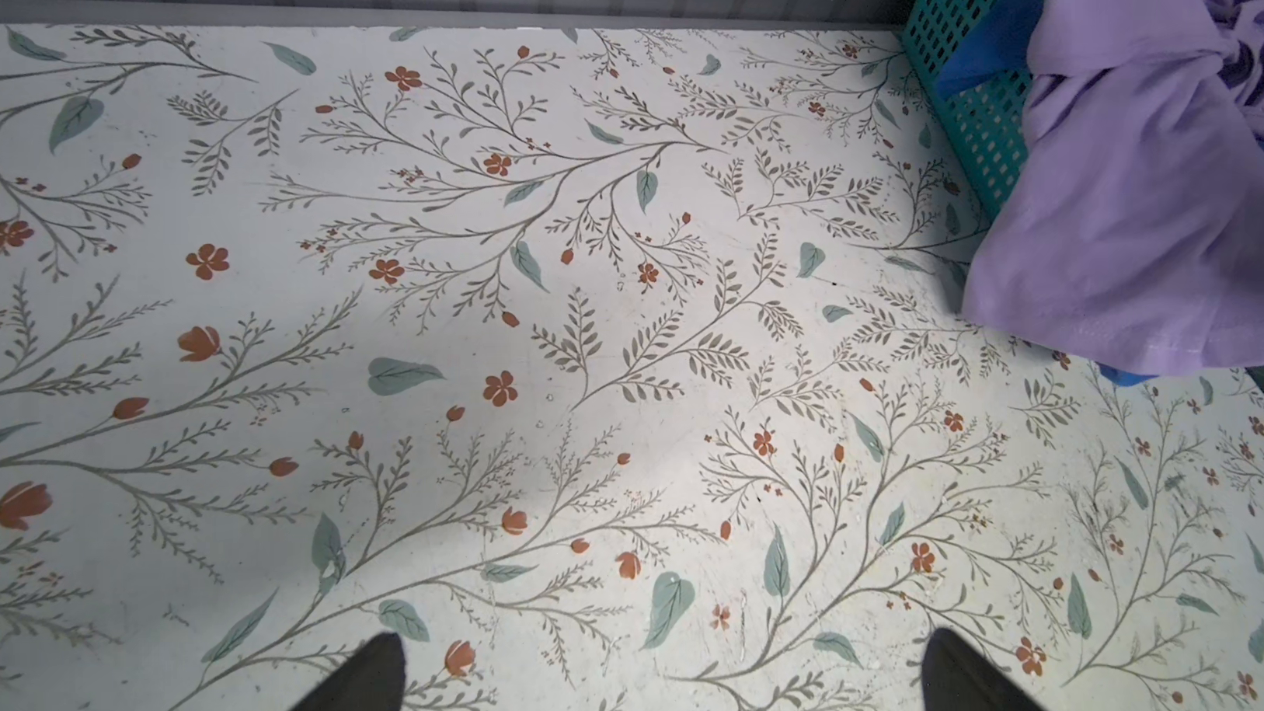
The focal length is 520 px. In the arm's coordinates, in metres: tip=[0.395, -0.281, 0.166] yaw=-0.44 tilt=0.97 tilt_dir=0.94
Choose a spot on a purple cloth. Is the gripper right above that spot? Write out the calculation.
Purple cloth: pixel (1134, 259)
Where the gripper would land: (559, 660)
Error right in the picture ≈ 0.292 m
Error up in the picture ≈ 0.184 m
Picture right, in the arm's axes = (cos(yaw), sin(yaw)) = (cos(-0.44), sin(-0.44)) = (0.905, -0.426)
Picture up, in the arm's axes = (-sin(yaw), cos(yaw)) = (0.426, 0.905)
Move = error right × picture right + error up × picture up = 0.292 × (0.905, -0.426) + 0.184 × (0.426, 0.905) = (0.343, 0.042) m
New position = tip + move = (0.395, -0.281) + (0.343, 0.042) = (0.738, -0.239) m
Distance to move = √(0.343² + 0.042²) = 0.346 m
Lined up (within 0.02 m)? 0.346 ≥ 0.02, so no
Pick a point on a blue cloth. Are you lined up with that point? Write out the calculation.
Blue cloth: pixel (994, 49)
Where the gripper would land: (559, 660)
Error right in the picture ≈ 0.255 m
Error up in the picture ≈ 0.344 m
Picture right, in the arm's axes = (cos(yaw), sin(yaw)) = (cos(-0.44), sin(-0.44)) = (0.905, -0.426)
Picture up, in the arm's axes = (-sin(yaw), cos(yaw)) = (0.426, 0.905)
Move = error right × picture right + error up × picture up = 0.255 × (0.905, -0.426) + 0.344 × (0.426, 0.905) = (0.377, 0.203) m
New position = tip + move = (0.395, -0.281) + (0.377, 0.203) = (0.772, -0.078) m
Distance to move = √(0.377² + 0.203²) = 0.428 m
Lined up (within 0.02 m)? 0.428 ≥ 0.02, so no
